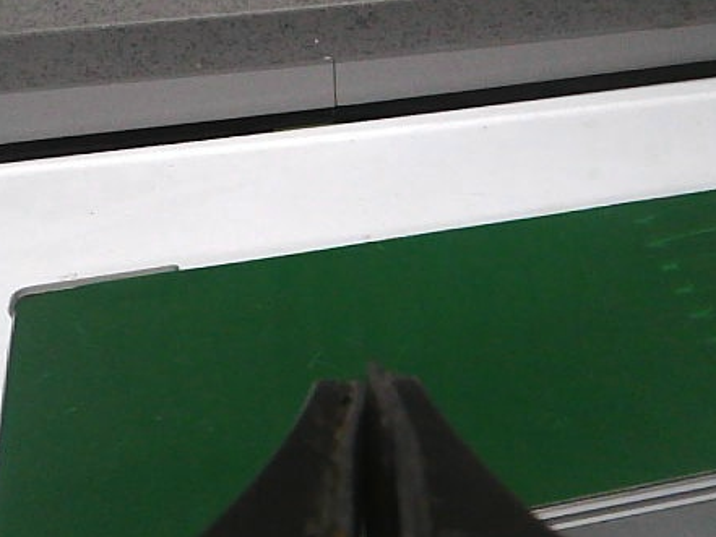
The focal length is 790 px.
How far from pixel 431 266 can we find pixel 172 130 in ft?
0.859

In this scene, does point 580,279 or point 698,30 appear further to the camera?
point 698,30

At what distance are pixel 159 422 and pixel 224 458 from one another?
3.4 cm

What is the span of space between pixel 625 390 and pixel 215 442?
17.3 centimetres

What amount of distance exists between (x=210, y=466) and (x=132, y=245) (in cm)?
21.4

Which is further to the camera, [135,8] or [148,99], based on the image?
[148,99]

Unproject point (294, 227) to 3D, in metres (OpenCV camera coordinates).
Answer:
(-0.040, -0.026, 0.502)

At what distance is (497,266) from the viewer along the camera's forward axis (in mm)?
386

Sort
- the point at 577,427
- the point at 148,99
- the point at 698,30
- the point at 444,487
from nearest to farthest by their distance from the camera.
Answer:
the point at 444,487
the point at 577,427
the point at 148,99
the point at 698,30

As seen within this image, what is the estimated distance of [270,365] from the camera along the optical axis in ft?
1.151

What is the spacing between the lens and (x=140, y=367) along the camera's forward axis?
35.2 cm

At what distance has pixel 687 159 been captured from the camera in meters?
0.538

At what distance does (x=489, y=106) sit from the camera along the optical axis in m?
0.584

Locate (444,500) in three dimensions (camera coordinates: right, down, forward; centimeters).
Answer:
(0.9, 2.4, 8.2)

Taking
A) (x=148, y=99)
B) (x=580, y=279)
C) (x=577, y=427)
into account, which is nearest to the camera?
(x=577, y=427)

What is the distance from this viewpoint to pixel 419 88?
1.882 feet

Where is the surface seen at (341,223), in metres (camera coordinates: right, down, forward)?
(-0.010, -0.029, 0.505)

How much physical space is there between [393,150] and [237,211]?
11.9 centimetres

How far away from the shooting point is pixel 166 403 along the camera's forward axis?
1.113 ft

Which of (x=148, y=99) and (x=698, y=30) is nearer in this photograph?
(x=148, y=99)

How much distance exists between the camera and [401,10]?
0.510 metres

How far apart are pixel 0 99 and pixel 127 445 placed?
0.299 metres

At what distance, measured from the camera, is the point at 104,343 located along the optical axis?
1.184 ft
